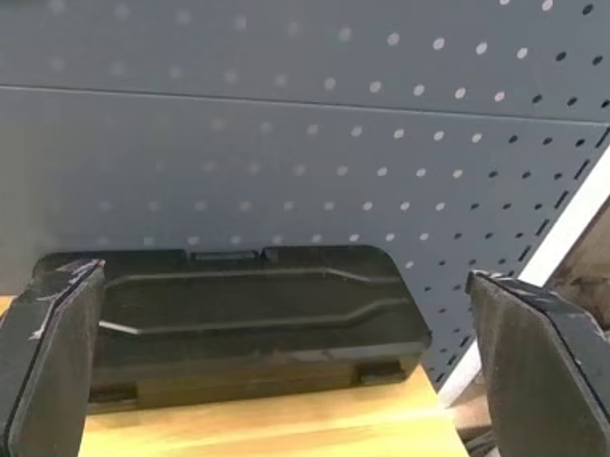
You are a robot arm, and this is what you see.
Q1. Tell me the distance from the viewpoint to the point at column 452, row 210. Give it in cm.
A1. 38.6 centimetres

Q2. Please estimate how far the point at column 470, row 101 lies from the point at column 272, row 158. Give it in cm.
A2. 10.6 centimetres

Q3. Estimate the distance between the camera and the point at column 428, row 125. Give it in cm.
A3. 33.7 centimetres

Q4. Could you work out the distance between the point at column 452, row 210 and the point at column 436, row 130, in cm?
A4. 6.3 centimetres

